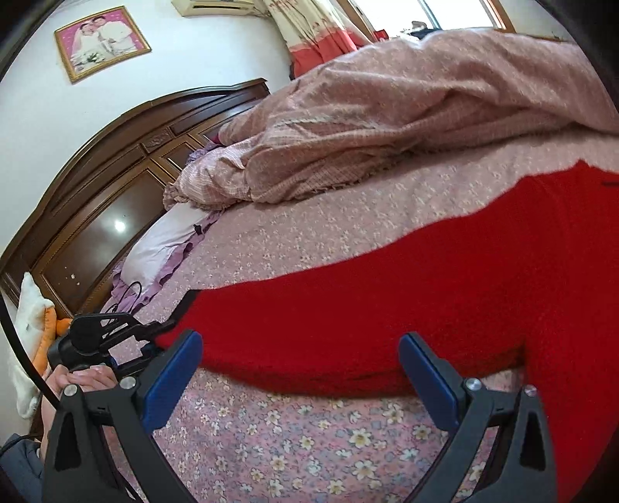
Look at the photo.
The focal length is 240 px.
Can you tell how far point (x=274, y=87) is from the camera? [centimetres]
~161.1 centimetres
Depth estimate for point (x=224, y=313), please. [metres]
~0.243 metres
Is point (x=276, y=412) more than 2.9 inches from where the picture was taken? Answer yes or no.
Yes
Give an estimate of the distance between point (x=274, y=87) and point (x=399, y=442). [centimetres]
~223.6 centimetres
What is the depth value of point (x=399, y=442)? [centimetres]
~8.7 centimetres
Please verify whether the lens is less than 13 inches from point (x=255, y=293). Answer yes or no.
Yes
